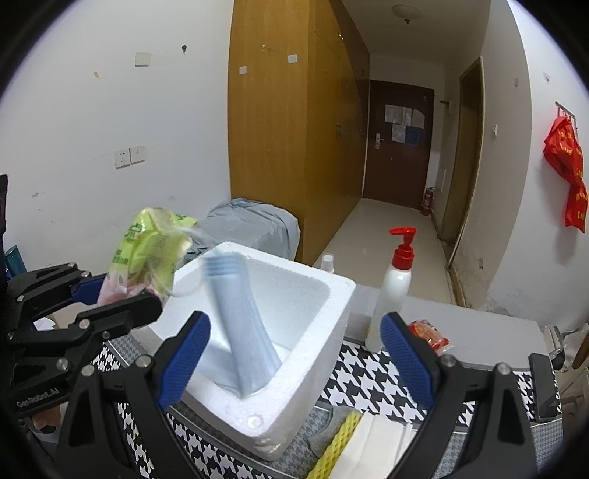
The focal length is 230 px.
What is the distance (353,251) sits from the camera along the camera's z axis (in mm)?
2080

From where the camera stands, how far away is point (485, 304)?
0.948m

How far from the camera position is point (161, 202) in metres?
1.069

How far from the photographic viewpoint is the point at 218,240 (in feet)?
3.789

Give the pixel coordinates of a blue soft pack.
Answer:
(243,332)

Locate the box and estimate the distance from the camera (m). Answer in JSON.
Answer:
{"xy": [324, 332], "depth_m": 0.166}

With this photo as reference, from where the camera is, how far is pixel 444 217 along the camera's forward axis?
2238mm

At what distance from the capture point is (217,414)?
103 millimetres

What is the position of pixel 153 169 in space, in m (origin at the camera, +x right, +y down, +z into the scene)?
(-0.738, -0.424, 0.958)

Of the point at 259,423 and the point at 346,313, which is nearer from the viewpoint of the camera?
the point at 259,423

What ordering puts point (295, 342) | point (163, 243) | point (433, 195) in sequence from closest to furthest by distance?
point (163, 243)
point (295, 342)
point (433, 195)

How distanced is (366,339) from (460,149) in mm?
2581

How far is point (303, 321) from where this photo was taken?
0.845 feet

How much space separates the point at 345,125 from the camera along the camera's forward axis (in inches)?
74.51

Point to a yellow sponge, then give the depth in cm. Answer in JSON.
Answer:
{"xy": [337, 442], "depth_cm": 17.0}

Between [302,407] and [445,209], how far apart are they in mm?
2788

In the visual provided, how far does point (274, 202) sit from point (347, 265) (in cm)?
83.7

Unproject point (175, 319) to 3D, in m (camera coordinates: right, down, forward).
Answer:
(-0.132, 0.075, 0.215)

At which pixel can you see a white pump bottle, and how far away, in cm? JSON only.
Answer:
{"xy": [394, 291], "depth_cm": 26.4}

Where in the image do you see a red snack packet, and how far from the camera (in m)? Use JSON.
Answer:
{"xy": [429, 334], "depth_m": 0.310}

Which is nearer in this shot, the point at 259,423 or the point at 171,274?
the point at 259,423

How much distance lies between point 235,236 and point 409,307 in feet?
3.230
